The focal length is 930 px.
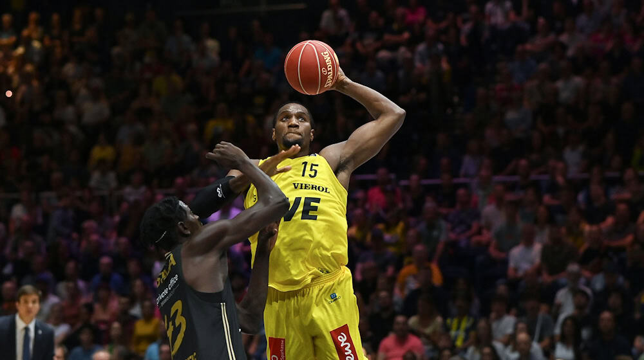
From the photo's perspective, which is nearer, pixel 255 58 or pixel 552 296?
pixel 552 296

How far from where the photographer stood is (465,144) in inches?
571

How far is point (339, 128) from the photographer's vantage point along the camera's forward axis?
1440 centimetres

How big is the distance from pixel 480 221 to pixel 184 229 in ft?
27.3

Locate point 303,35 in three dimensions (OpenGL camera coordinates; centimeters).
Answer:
(-33, 262, -1688)

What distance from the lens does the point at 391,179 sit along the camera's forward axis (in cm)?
1364

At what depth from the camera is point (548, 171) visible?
13.1 meters

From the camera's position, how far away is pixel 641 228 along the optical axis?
11.5 metres

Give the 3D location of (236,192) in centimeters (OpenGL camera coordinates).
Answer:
(-56, -8, -615)

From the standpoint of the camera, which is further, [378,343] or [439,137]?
[439,137]

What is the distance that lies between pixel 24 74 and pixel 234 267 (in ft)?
25.2

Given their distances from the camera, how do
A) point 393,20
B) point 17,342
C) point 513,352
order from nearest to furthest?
point 17,342 < point 513,352 < point 393,20

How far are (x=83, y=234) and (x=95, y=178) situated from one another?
1.40 meters

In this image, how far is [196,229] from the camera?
513 cm

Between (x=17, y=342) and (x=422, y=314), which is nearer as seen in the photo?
(x=17, y=342)

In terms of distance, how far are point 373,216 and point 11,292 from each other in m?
5.23

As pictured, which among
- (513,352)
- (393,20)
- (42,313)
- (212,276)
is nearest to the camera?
(212,276)

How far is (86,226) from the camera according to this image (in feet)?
47.5

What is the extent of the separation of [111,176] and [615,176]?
27.0 feet

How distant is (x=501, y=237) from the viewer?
12.6 meters

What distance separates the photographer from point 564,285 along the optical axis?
456 inches

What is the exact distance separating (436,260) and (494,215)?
1.02m

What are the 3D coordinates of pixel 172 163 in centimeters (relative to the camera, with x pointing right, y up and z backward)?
(-248, 27, -1548)
